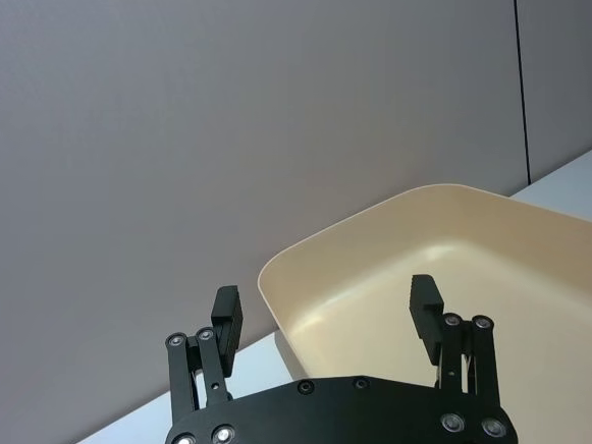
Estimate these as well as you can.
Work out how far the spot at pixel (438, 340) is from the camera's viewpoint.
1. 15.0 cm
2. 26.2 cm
1
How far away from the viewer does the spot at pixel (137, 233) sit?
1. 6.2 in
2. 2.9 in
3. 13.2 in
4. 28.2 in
3
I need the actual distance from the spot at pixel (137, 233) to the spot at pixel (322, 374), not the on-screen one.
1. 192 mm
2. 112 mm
1
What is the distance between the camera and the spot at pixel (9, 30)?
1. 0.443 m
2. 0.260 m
2
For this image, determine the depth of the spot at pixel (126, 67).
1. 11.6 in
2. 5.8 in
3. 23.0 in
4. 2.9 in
1
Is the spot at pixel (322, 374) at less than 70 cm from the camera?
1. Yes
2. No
1
